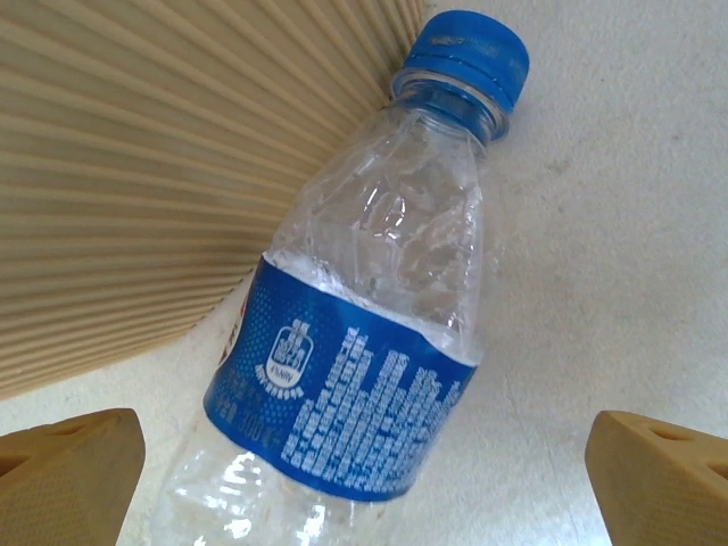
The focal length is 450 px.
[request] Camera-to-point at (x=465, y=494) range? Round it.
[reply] 13 centimeters
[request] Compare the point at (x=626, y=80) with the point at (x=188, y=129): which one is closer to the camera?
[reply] the point at (x=188, y=129)
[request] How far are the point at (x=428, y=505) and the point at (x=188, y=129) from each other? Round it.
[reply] 12 centimeters
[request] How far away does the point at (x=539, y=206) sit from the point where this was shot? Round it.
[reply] 12 centimeters
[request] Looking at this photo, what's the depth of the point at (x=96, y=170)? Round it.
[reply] 8 centimeters
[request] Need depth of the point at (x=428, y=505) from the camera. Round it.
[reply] 14 centimeters
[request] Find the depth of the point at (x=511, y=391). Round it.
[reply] 13 centimeters
